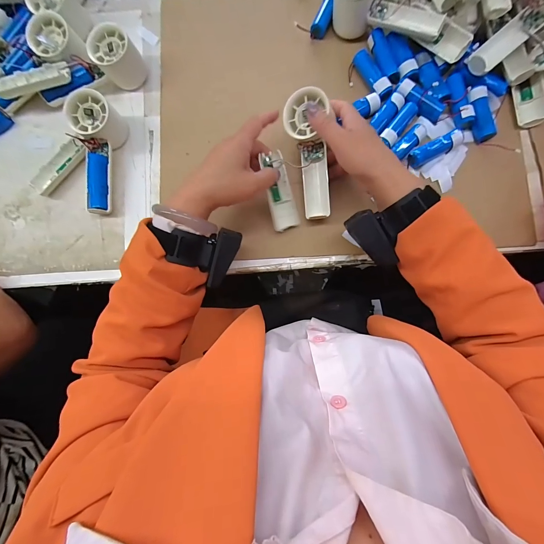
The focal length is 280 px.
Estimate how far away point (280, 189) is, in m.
0.350
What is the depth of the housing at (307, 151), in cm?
35.0
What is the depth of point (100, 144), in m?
0.348
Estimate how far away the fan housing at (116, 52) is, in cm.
38.9
